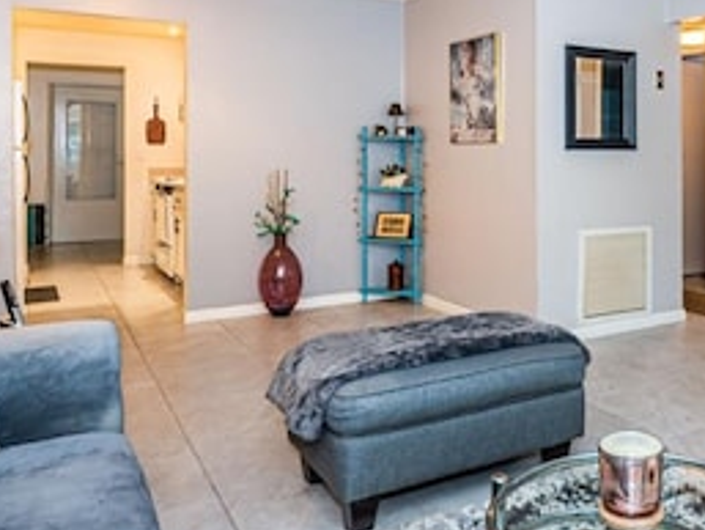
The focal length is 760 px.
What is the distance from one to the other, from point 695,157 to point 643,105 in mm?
2103

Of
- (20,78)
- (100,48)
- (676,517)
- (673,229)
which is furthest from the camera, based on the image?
(100,48)

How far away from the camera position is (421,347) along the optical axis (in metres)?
2.54

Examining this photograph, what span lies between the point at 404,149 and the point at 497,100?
151 centimetres

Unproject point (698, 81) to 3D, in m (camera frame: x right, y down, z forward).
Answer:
(3.24, -1.75, 6.55)

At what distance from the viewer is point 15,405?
2152mm

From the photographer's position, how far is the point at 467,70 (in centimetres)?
531

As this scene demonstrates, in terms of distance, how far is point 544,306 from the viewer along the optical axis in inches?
183

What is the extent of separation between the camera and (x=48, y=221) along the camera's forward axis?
36.8 feet

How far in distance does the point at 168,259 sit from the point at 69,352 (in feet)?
18.5

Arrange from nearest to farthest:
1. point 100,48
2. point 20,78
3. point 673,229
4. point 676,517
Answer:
1. point 676,517
2. point 673,229
3. point 20,78
4. point 100,48

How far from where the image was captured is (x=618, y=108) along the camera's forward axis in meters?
4.77

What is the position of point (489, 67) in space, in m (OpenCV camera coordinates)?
(0.94, -1.33, 5.02)

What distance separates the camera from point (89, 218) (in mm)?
11496

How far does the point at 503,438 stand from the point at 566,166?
2618mm

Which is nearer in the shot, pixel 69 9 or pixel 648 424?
pixel 648 424

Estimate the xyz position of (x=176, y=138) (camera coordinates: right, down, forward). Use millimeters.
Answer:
(-1699, -1333, 8773)

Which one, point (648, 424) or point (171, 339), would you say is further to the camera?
point (171, 339)

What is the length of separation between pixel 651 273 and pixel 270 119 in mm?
3069

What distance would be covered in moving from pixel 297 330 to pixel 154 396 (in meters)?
1.50

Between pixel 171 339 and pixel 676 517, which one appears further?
pixel 171 339

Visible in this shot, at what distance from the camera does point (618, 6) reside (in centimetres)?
471

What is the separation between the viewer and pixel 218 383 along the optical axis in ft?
14.0
